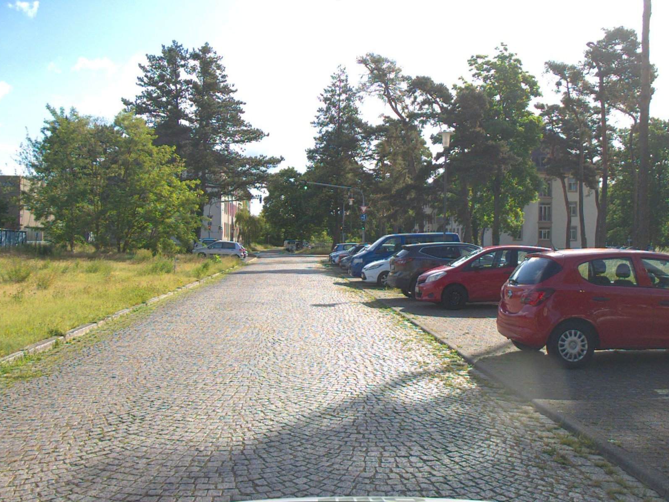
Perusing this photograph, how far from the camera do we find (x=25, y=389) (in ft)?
24.0

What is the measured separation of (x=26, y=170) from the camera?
153 feet

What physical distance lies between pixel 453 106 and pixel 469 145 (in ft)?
11.3

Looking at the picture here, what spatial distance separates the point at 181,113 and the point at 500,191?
103 ft

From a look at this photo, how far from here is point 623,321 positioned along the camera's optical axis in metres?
8.70

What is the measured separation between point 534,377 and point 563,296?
124 centimetres

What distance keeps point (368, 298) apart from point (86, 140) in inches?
1298

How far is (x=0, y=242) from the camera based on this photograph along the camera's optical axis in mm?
42496

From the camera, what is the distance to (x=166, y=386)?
277 inches

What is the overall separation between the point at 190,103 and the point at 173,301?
54.7 metres

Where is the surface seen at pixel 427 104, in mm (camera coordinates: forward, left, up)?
(51570, -7109, 10675)

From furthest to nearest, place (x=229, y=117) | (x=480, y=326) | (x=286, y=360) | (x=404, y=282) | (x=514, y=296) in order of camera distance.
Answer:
(x=229, y=117) → (x=404, y=282) → (x=480, y=326) → (x=514, y=296) → (x=286, y=360)

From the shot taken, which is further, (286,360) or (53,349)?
(53,349)

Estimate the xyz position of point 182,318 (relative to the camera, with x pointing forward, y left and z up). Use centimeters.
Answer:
(1333, 300, -128)

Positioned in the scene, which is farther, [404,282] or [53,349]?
[404,282]

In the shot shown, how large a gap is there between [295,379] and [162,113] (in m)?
65.6

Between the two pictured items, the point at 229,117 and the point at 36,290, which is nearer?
the point at 36,290

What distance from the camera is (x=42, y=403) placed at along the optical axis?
6.58 m

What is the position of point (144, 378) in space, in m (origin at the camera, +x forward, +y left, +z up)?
(7.50, 2.11, -1.35)

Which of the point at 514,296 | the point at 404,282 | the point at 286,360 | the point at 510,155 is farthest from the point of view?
the point at 510,155

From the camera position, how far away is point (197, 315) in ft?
45.8

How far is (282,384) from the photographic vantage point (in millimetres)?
7048

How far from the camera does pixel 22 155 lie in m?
47.2
